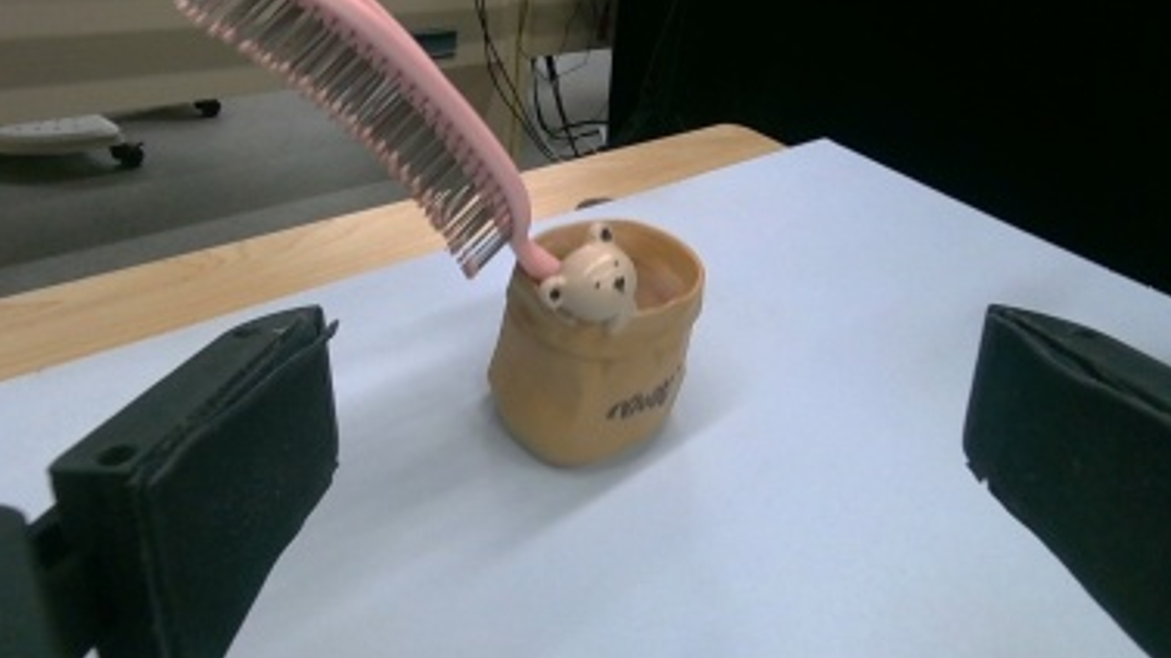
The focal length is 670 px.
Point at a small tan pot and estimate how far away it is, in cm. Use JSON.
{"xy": [594, 346], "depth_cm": 24.1}
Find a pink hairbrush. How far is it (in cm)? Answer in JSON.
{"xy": [352, 79], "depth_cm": 17.7}
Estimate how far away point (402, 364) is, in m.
0.32
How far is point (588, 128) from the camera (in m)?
1.90
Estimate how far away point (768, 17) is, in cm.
151.2
